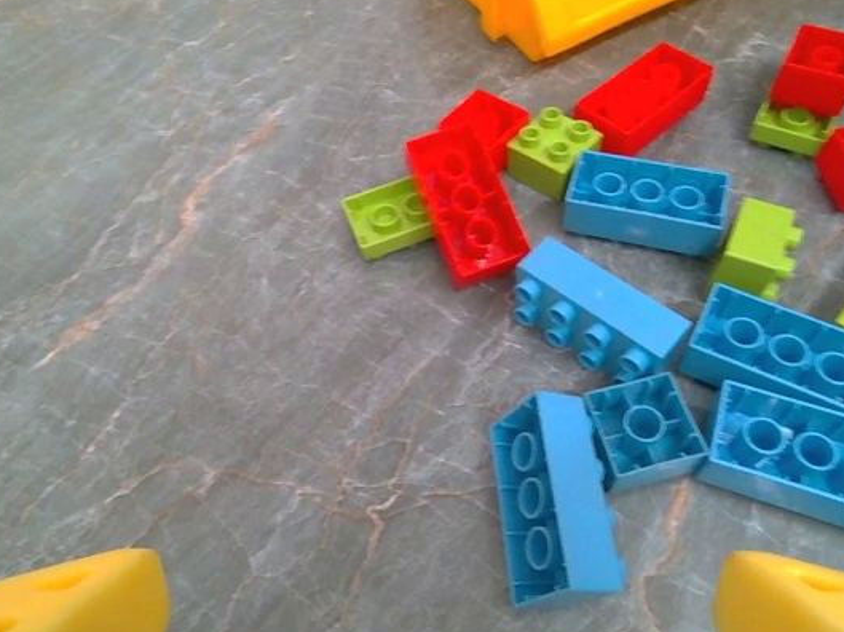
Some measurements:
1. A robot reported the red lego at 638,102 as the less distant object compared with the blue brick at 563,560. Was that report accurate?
No
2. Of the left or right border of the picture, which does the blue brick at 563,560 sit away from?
Left
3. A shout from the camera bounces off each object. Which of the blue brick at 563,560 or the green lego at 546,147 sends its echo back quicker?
The blue brick
